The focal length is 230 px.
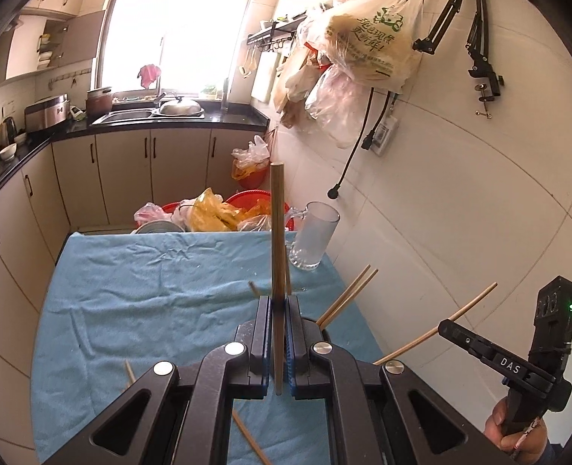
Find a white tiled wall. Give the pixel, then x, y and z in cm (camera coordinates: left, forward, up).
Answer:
[449,217], at (-34.7, 40.1, 3.6)

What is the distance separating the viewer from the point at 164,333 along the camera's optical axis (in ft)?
1.114

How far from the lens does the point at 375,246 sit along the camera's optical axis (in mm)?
612

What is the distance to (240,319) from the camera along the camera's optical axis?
410 mm

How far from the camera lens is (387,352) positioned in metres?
0.549

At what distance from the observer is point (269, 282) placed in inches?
19.56

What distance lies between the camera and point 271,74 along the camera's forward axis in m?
1.195

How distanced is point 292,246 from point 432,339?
42.2 cm

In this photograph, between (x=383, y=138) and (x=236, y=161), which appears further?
(x=236, y=161)

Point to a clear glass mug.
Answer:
(314,237)

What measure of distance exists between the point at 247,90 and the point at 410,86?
145.9 centimetres

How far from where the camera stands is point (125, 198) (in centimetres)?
125.9

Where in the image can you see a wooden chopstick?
(277,232)

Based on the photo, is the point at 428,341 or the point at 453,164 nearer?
the point at 453,164

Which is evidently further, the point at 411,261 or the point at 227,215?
the point at 227,215

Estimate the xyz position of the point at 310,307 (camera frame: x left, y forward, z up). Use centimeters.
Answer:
(-5.4, 47.7, -16.1)

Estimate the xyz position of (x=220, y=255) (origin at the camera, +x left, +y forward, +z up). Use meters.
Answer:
(0.153, 0.525, -0.054)

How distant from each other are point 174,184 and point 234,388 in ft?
4.974

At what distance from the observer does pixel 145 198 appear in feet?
4.366

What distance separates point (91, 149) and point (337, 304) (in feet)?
5.004

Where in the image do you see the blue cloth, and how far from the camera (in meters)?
(148, 286), 0.401 meters
